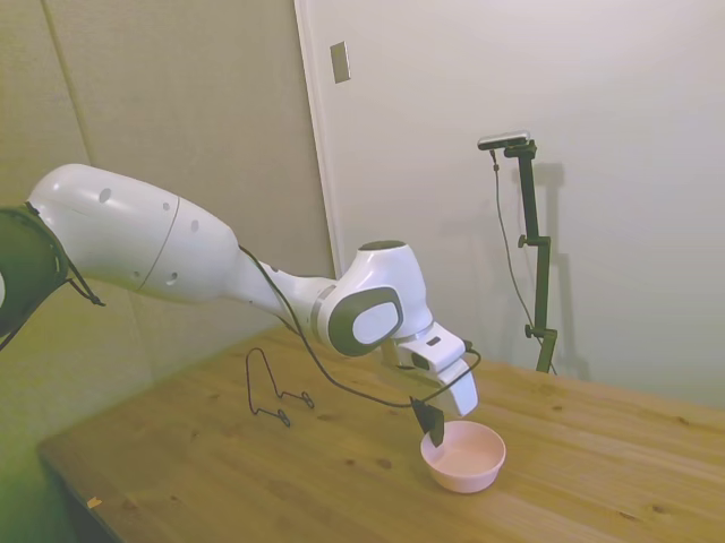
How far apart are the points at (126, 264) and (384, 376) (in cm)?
45.5
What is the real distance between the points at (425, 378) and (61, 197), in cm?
49.4
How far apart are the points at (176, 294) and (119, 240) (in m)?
0.075
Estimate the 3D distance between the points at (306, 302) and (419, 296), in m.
0.157
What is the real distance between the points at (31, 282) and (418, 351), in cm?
44.0
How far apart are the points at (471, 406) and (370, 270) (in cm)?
23.5
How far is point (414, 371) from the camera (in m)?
0.668
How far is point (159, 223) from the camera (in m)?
0.420
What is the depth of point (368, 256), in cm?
59.6
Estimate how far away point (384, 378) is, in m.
0.745
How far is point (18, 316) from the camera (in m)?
0.337
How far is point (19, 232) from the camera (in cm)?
33.9
